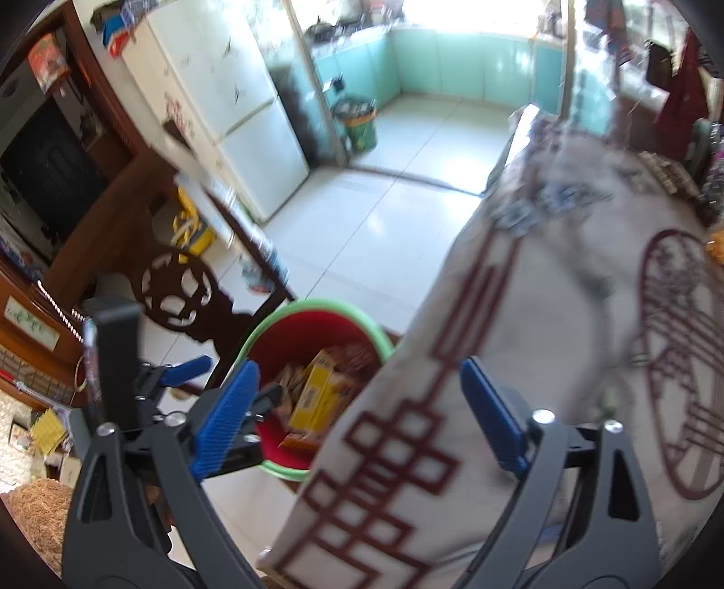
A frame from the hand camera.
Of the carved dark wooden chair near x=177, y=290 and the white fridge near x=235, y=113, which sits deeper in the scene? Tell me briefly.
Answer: Looks like the white fridge.
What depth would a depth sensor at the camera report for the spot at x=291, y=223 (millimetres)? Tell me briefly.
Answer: 1538 millimetres or so.
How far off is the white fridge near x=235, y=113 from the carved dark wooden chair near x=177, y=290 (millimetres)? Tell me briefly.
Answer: About 1140 millimetres apart.
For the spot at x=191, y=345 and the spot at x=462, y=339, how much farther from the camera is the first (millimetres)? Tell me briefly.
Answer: Close to 1001 millimetres.
